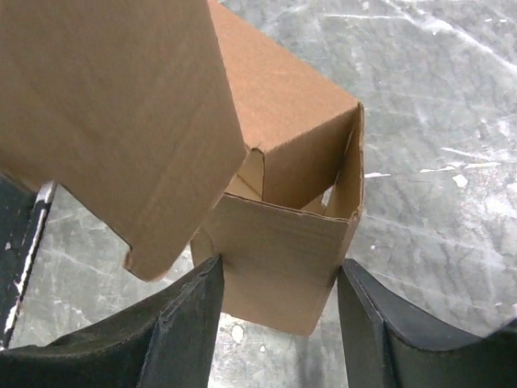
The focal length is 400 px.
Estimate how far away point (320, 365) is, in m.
0.187
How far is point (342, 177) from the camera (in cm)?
15.3
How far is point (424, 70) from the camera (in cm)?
25.2
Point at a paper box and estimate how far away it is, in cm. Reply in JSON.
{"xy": [281, 243], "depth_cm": 12.7}
